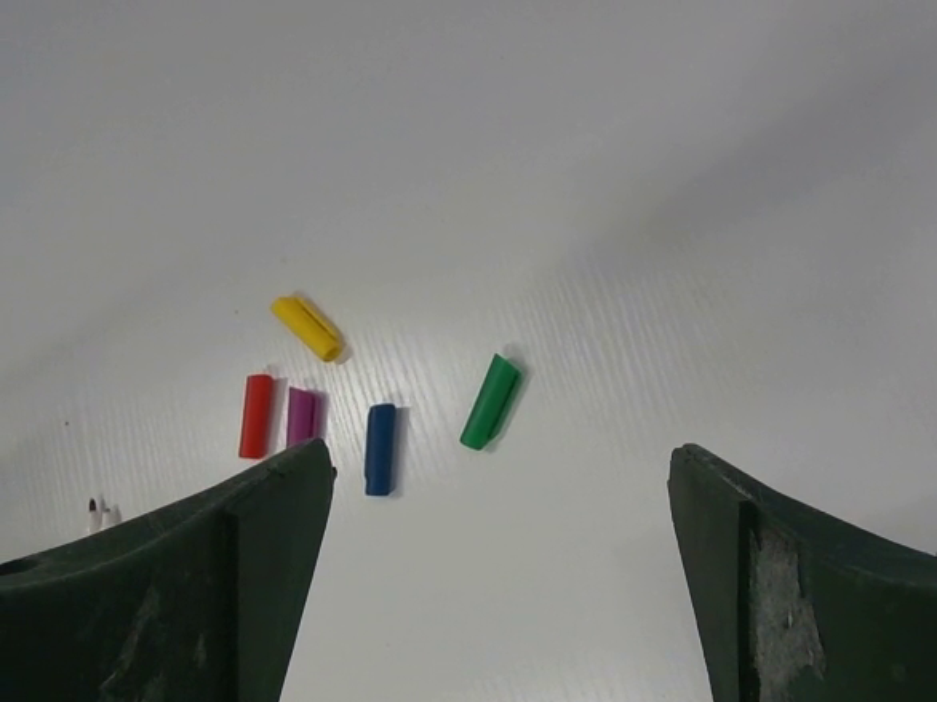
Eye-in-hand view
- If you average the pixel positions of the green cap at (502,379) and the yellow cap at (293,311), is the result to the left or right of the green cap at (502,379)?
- Left.
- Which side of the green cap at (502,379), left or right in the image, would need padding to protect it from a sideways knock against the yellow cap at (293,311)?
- Left.
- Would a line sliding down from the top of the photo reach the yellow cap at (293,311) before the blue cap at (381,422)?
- Yes.
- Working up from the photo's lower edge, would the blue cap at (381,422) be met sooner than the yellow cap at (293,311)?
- Yes.
